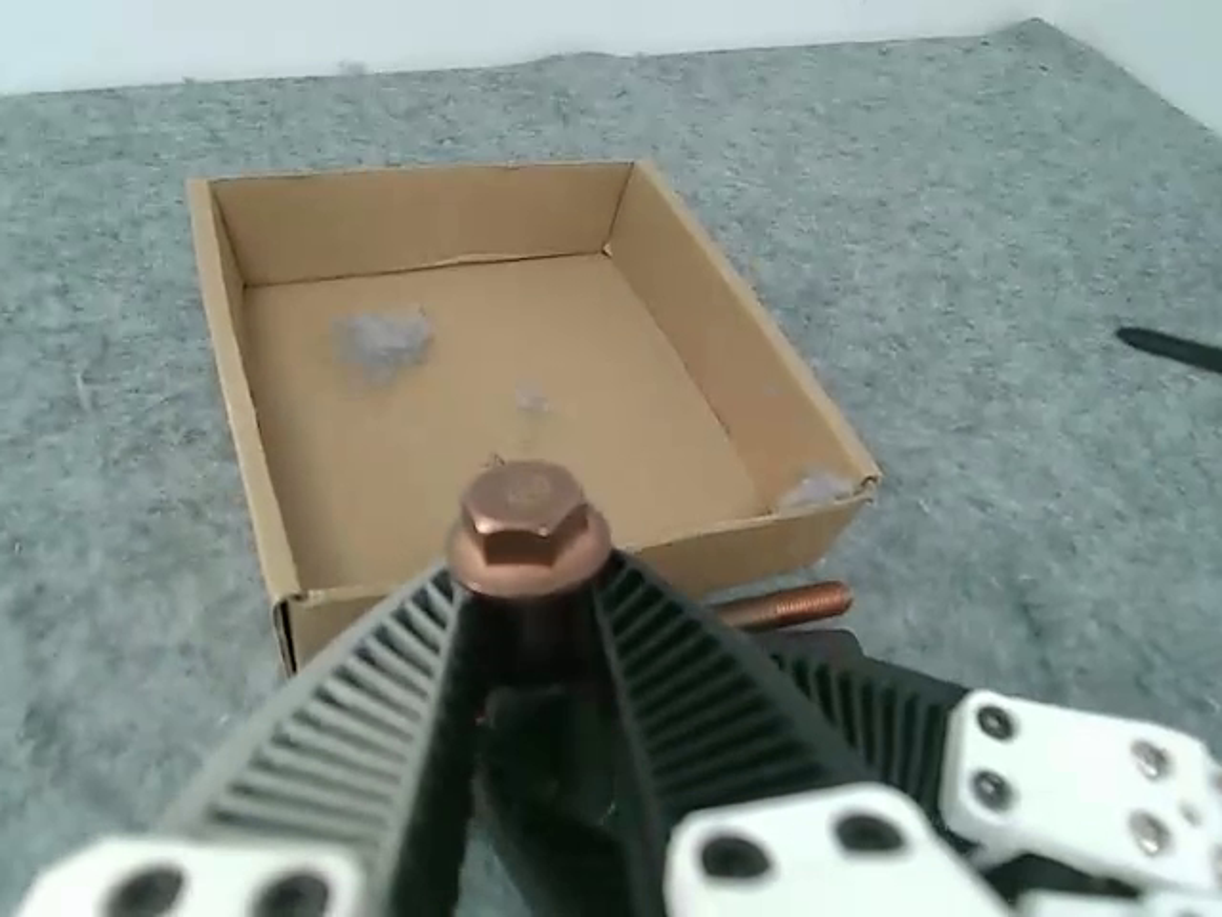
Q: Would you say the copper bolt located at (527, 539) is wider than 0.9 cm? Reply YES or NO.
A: YES
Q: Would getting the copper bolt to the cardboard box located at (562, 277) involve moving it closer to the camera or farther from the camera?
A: farther
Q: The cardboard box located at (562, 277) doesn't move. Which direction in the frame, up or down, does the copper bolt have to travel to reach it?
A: up
